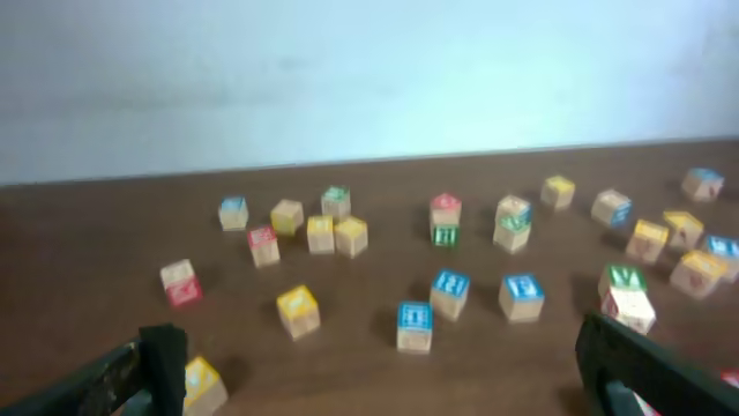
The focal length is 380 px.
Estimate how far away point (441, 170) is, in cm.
62.9
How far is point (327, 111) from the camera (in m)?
0.611
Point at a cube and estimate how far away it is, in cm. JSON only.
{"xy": [413, 311], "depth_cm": 34.4}
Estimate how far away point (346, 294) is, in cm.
40.5
